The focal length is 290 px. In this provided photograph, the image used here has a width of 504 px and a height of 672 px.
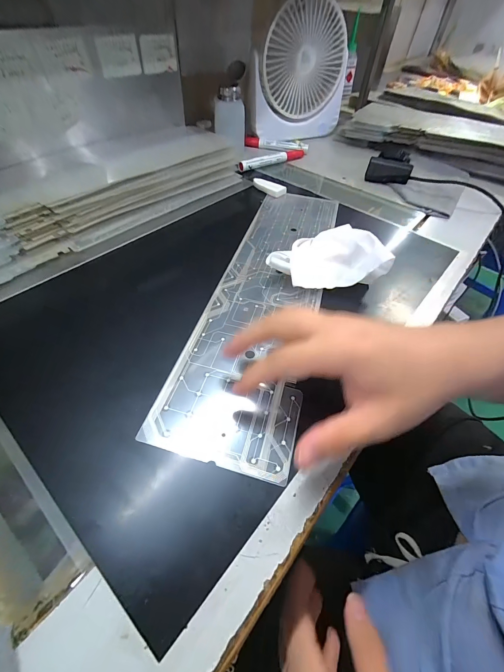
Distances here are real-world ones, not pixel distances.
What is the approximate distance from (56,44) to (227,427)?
0.477 meters

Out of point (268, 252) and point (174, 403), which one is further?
point (268, 252)

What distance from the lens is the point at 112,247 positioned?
36.0cm

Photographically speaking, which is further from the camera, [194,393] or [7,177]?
[7,177]

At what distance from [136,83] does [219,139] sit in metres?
0.141

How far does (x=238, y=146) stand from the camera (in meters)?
0.574

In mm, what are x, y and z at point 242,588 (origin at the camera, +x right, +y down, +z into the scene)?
(-5, 141, 162)

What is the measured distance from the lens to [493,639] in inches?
9.11

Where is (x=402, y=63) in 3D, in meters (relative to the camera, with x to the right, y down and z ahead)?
(0.697, -1.261, 1.348)

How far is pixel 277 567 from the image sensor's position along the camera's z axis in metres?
0.168

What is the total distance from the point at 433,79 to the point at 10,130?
5.017 feet

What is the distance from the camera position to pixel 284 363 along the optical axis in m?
0.187

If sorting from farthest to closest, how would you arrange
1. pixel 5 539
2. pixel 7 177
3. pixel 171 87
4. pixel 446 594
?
1. pixel 171 87
2. pixel 7 177
3. pixel 446 594
4. pixel 5 539

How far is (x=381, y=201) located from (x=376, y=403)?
0.417 metres

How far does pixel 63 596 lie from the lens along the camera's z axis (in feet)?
0.527

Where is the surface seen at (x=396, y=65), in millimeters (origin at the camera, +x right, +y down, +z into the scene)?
(680, -1272, 1368)

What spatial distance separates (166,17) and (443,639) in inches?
38.65

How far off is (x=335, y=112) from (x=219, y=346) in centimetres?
62.8

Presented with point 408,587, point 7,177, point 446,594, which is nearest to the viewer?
point 446,594

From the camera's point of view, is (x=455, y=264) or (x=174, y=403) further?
(x=455, y=264)

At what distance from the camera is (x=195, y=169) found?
1.376 feet

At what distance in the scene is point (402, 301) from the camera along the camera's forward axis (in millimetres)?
320

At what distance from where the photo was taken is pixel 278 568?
0.168 m
